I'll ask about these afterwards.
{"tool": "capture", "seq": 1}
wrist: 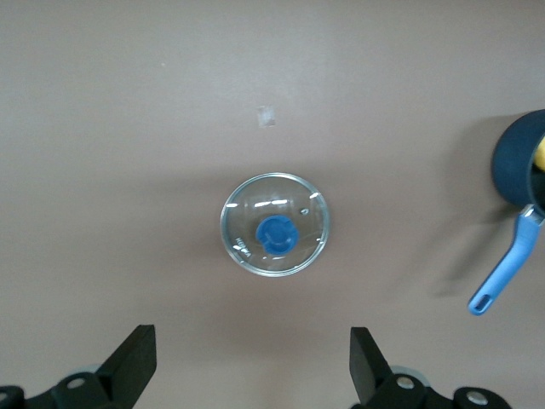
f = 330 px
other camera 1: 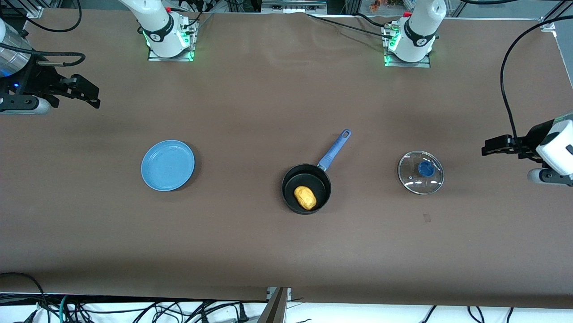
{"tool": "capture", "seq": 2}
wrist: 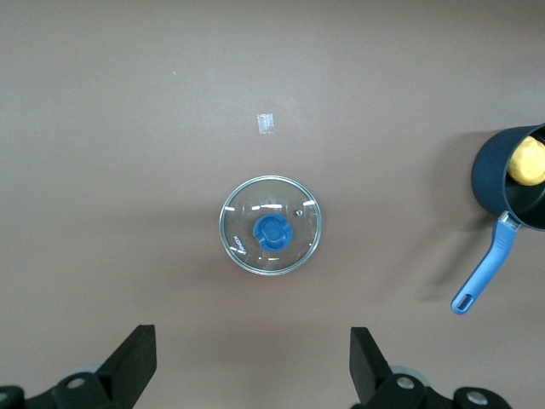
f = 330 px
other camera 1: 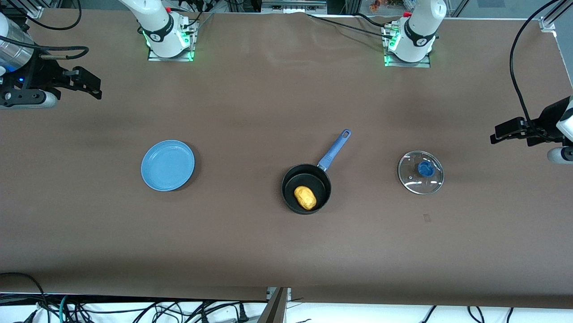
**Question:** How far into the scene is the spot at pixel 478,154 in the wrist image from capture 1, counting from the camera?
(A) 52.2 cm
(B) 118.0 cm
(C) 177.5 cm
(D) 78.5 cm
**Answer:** A

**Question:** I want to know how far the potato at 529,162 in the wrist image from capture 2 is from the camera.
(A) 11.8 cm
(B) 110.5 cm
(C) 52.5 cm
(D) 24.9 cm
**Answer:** C

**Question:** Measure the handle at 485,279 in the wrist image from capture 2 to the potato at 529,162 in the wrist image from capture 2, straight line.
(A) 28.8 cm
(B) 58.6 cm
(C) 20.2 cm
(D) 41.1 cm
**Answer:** C

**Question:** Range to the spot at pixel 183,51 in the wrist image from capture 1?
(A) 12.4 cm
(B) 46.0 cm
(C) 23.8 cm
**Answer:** B

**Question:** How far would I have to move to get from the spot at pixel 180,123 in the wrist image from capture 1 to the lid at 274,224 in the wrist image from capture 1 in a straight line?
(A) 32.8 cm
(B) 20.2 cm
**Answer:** B

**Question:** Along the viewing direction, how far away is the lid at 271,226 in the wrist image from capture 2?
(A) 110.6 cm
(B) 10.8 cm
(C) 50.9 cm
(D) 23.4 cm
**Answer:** C

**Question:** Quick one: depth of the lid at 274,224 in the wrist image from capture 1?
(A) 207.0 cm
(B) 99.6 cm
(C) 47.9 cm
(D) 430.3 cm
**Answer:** C

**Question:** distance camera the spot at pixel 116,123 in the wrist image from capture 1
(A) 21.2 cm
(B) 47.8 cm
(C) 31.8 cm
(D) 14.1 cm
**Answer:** B

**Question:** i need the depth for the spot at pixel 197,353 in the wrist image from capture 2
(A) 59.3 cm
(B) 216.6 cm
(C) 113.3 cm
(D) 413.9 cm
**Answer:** A

